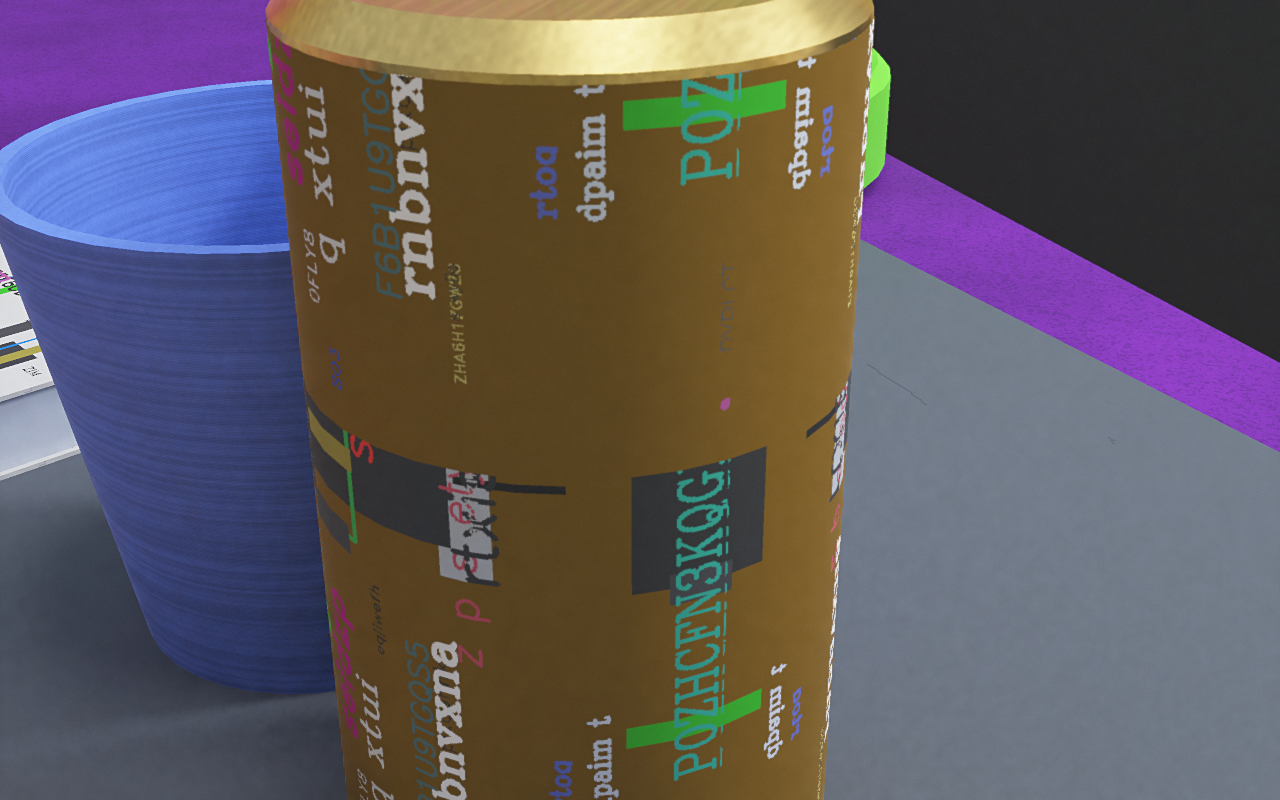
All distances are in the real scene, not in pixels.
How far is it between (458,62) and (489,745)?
0.257ft

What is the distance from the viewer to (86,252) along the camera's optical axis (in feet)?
0.695

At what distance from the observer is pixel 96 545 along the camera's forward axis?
0.296 m

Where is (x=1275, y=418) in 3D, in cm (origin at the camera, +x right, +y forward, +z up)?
(13.8, 34.4, -0.4)

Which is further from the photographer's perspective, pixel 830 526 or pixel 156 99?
pixel 156 99

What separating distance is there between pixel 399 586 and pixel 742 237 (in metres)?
0.056

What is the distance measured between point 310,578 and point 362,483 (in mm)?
72

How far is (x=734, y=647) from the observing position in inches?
7.06

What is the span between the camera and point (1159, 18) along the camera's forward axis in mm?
767

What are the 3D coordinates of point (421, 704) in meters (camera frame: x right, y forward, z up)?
(-0.025, 0.182, -0.035)

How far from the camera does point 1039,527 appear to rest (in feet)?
0.991

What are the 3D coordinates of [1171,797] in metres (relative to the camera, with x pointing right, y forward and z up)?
(0.078, 0.233, -0.058)

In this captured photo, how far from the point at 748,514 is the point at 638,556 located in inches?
0.52

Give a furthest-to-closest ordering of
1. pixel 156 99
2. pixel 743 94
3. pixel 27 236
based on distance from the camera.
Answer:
1. pixel 156 99
2. pixel 27 236
3. pixel 743 94

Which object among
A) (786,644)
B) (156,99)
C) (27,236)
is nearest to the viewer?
(786,644)

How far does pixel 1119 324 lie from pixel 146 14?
1.568 ft

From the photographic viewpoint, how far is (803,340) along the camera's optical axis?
0.554 ft

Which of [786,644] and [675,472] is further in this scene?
[786,644]

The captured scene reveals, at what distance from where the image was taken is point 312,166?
6.36 inches

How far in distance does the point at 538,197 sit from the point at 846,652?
0.138 metres

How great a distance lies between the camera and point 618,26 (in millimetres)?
147

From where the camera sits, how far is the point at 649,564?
0.556 feet
